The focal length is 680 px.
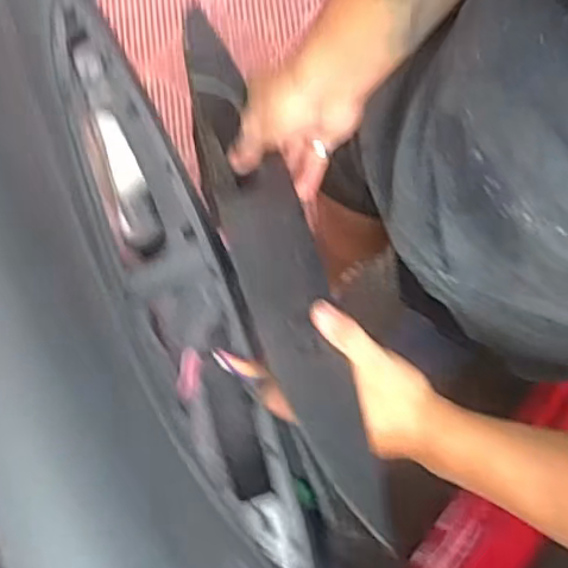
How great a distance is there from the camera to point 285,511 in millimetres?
560

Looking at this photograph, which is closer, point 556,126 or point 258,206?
point 556,126

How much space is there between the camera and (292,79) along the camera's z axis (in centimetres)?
50.9

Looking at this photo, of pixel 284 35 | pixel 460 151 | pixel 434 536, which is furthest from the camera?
pixel 284 35

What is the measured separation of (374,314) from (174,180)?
727 mm

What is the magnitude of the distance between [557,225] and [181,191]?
13.35 inches

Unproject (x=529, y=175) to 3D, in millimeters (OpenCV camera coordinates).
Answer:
(128, -57, 357)

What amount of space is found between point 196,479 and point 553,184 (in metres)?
0.29

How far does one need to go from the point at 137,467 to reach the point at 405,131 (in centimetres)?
31.6

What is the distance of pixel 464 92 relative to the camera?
1.310 ft

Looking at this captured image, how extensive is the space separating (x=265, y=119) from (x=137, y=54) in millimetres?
991

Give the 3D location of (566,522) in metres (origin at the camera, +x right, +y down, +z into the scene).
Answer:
(0.181, 0.153, 0.443)

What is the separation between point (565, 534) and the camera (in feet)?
1.48

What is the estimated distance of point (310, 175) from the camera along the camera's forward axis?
59.7 cm

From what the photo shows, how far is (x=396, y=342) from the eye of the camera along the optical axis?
4.149ft

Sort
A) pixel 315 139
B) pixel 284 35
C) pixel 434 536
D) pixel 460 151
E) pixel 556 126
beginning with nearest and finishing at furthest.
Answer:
pixel 556 126 → pixel 460 151 → pixel 315 139 → pixel 434 536 → pixel 284 35

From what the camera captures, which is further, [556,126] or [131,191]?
[131,191]

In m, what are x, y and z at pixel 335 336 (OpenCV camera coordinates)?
(0.039, 0.039, 0.511)

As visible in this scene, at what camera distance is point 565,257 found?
36.5 cm

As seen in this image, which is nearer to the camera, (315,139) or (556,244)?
(556,244)

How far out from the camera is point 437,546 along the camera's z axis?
95.8cm

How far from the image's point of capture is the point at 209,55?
653 mm

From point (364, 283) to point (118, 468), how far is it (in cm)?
89.2
